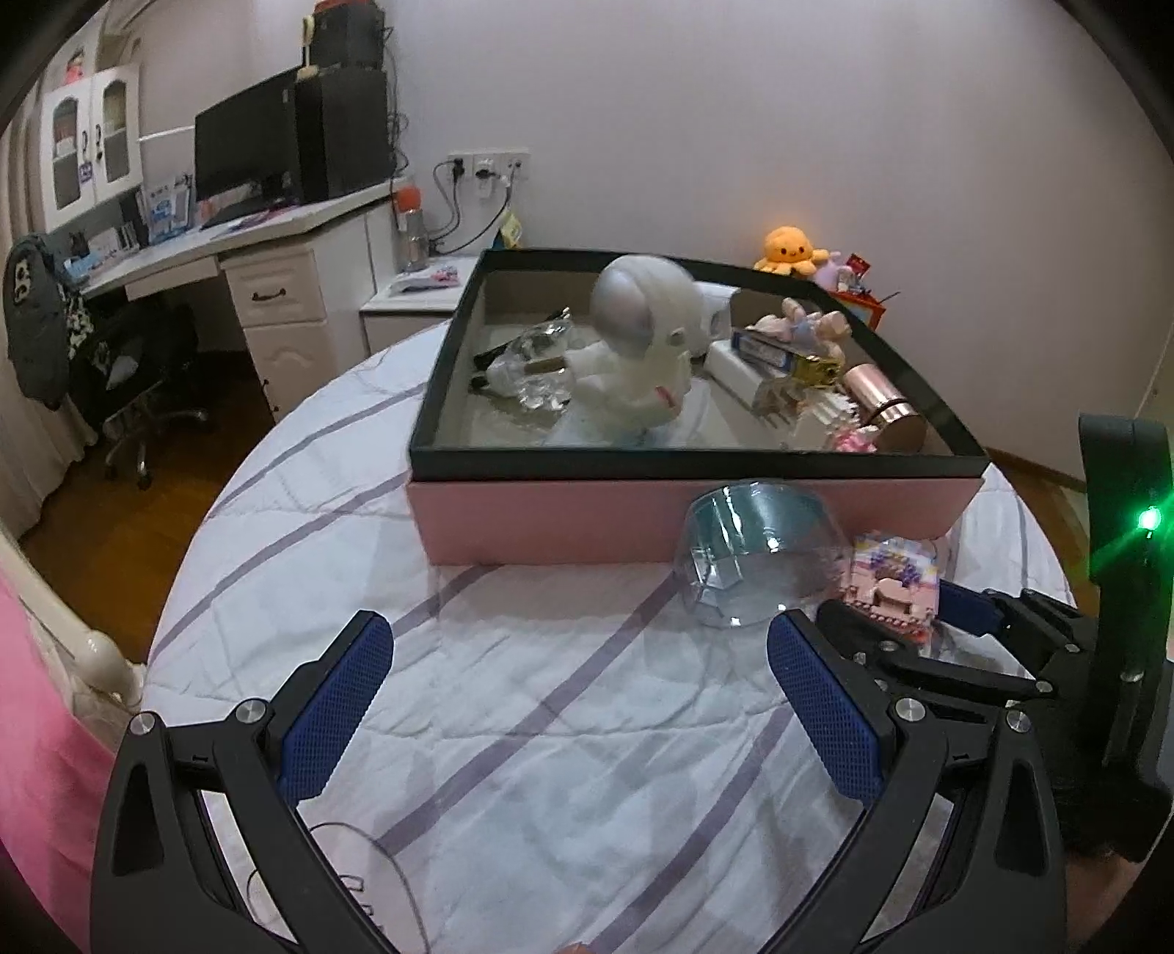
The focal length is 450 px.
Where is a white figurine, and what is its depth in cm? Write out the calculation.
Location: (633, 379)
Endpoints: (585, 347), (690, 368)
Size in the image = sqrt((690 - 585)**2 + (368 - 347)**2) = 107 px
Real size ~ 4.3 cm
Distance from the camera = focal length * real size / size in the image = 450 * 4.3 / 107 = 18.1 cm
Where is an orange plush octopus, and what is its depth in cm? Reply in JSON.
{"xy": [789, 249], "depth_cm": 98.9}
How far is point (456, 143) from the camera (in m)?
1.01
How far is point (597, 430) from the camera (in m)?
0.19
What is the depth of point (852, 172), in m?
0.91
